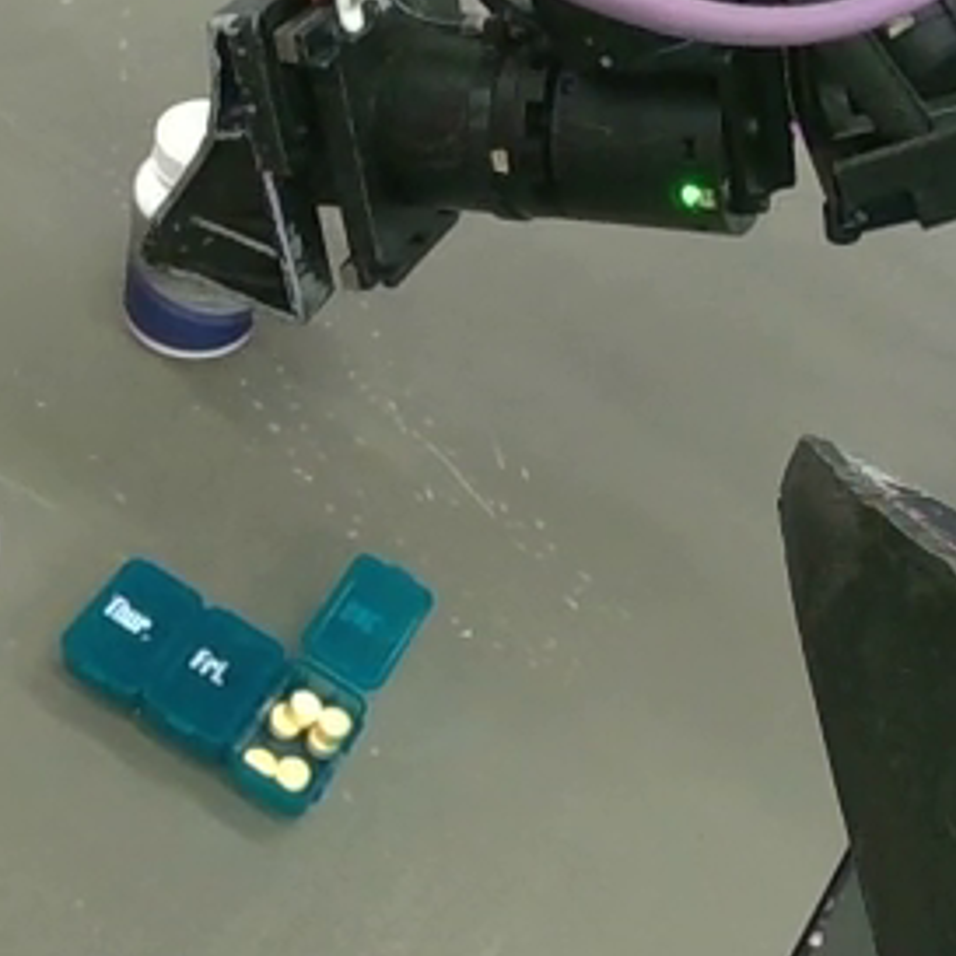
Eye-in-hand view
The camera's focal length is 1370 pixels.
the lid near (x=372, y=614) tip-to-tip length - 1.5 inches.
the lid near (x=372, y=614) or the bottle near (x=180, y=316) farther away - The bottle.
object width the lid near (x=372, y=614) - 1.1 inches.
